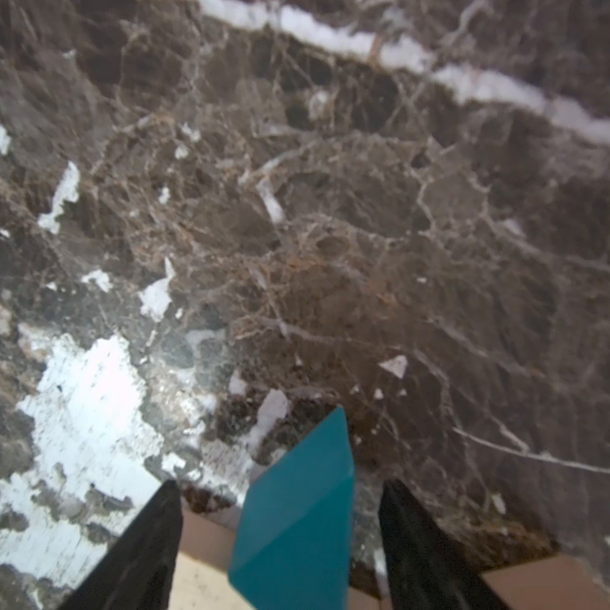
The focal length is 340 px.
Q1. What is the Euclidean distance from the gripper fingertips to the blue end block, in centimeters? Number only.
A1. 1.6

